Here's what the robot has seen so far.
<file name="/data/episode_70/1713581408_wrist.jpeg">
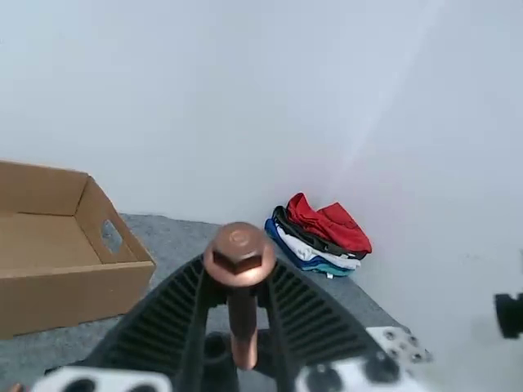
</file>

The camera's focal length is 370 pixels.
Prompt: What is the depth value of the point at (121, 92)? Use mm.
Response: roughly 506 millimeters

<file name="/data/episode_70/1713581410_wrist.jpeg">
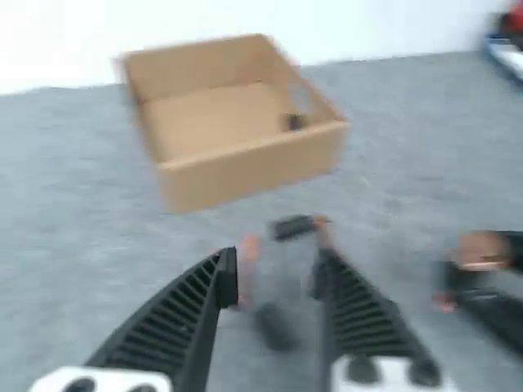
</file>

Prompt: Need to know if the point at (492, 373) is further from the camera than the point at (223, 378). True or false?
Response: true

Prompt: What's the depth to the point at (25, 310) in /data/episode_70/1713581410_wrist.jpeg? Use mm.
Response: roughly 235 millimeters

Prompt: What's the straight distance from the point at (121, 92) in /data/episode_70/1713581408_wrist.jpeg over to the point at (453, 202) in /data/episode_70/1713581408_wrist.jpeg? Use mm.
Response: roughly 567 millimeters

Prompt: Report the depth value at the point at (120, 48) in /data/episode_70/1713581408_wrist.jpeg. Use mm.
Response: roughly 468 millimeters

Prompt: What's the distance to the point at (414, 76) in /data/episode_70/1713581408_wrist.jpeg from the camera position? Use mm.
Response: roughly 727 millimeters

